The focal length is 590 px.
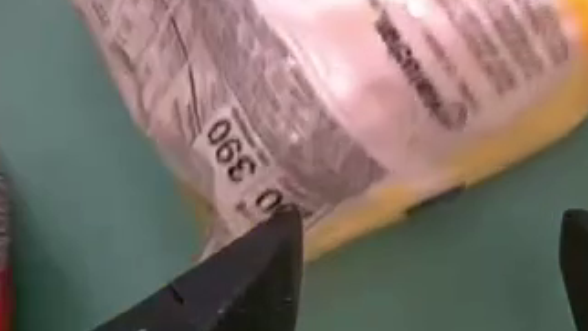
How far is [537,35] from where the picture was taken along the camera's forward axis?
0.304 ft

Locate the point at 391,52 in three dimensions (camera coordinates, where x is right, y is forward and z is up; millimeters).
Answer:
(17, 100, 19)

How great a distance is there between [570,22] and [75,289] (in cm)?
17.1

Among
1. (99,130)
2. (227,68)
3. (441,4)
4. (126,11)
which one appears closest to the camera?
(441,4)

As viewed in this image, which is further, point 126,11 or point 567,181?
point 126,11

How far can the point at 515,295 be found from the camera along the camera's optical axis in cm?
11.6

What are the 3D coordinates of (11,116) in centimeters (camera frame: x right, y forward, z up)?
(-10.3, 23.9, 1.9)

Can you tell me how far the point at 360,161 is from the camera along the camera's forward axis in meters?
0.105

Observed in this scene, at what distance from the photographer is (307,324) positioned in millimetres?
146

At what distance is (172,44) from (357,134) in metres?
0.051

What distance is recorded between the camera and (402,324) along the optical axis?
0.131 metres

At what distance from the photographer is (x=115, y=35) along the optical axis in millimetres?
151

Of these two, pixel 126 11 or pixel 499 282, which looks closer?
pixel 499 282

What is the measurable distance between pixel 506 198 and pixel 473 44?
0.039 metres

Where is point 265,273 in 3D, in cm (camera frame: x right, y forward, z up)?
(-0.3, 8.1, -1.4)

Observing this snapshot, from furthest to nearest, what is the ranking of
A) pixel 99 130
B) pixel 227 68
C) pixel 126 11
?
pixel 99 130 → pixel 126 11 → pixel 227 68

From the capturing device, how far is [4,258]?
0.204 meters

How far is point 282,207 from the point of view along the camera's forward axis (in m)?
0.114

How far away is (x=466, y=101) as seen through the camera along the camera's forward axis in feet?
0.322

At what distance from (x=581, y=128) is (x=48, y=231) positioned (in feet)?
0.577

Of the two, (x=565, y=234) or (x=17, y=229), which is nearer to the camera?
(x=565, y=234)

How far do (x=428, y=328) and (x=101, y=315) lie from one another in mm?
110
